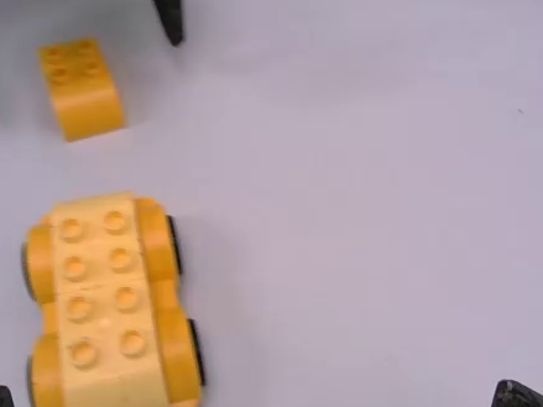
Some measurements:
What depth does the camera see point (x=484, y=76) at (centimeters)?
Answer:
31.4
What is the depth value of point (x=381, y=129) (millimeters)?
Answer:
278
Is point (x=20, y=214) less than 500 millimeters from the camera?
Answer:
yes
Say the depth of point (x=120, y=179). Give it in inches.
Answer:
9.5
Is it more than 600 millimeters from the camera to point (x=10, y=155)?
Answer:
no
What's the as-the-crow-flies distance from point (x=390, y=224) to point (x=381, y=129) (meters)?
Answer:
0.062
